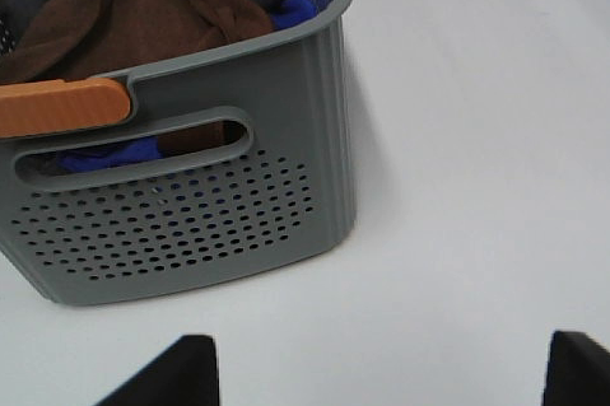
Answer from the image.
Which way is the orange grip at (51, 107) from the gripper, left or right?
left

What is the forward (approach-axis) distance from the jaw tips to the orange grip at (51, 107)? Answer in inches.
7.4

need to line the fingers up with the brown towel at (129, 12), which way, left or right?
left

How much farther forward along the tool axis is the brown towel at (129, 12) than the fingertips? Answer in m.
0.393

